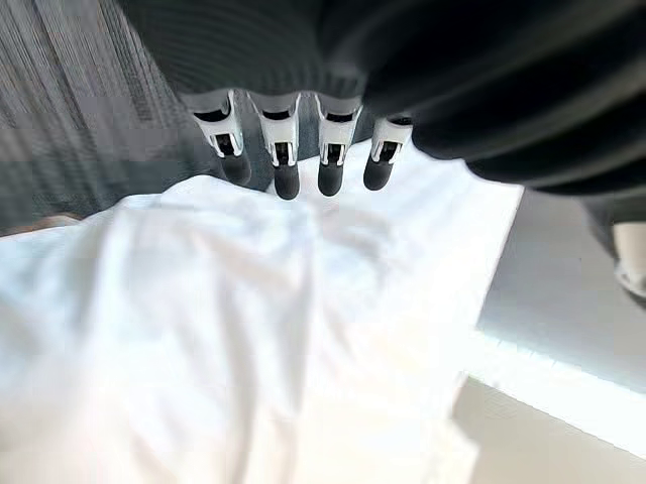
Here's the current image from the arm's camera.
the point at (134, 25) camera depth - 69 mm
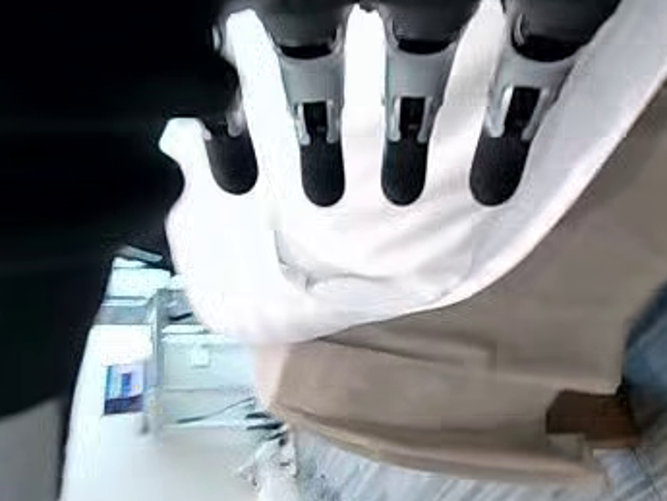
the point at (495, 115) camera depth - 140 mm
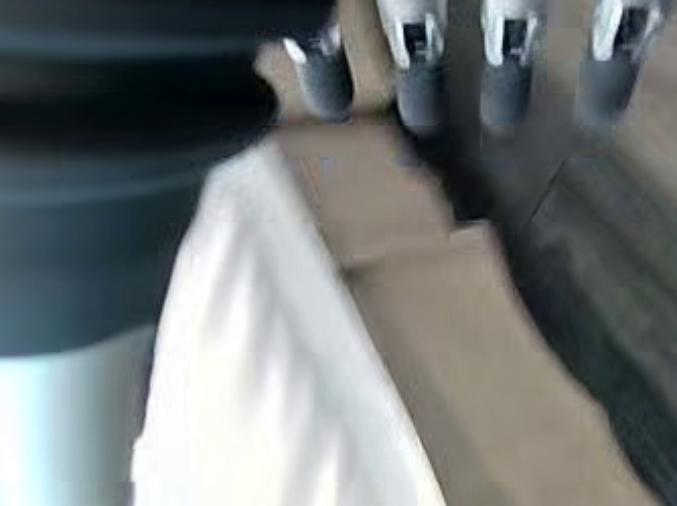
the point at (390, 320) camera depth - 535 mm
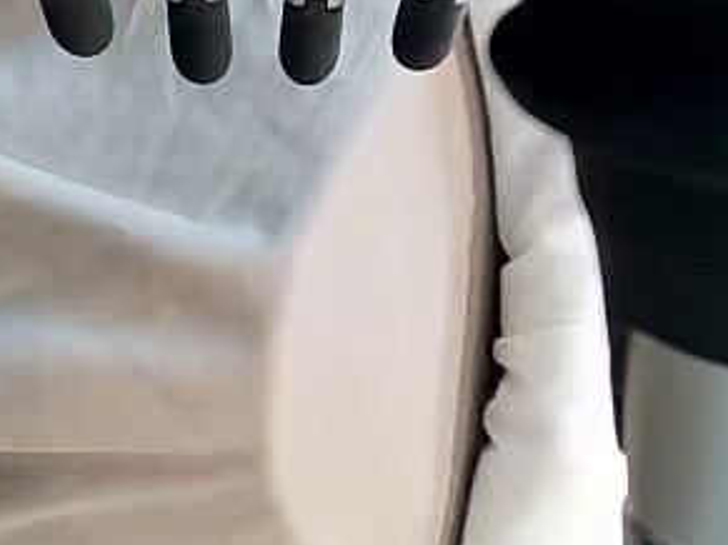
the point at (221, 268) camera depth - 256 mm
